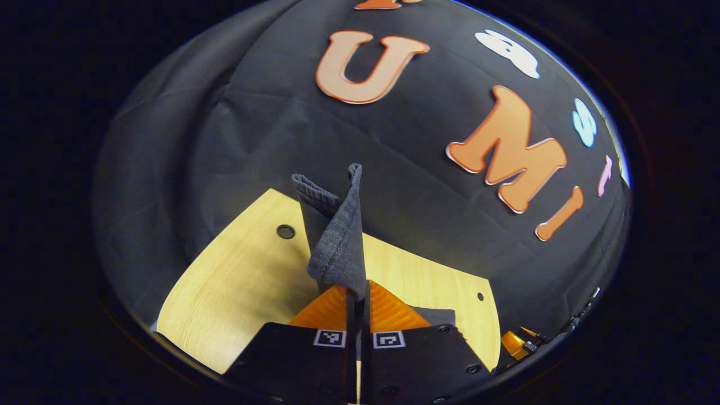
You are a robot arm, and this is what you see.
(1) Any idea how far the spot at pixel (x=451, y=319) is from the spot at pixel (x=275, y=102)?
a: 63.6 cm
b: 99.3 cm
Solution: b
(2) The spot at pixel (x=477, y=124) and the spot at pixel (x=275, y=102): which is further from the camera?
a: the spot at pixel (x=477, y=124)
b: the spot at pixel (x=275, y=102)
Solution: b
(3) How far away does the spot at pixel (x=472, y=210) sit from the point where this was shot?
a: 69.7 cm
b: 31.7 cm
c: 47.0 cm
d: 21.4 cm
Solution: c
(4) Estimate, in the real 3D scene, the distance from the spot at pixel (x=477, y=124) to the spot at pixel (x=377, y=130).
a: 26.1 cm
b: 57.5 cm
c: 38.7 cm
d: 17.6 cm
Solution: a
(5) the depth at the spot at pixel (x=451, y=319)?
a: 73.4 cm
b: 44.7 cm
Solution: b
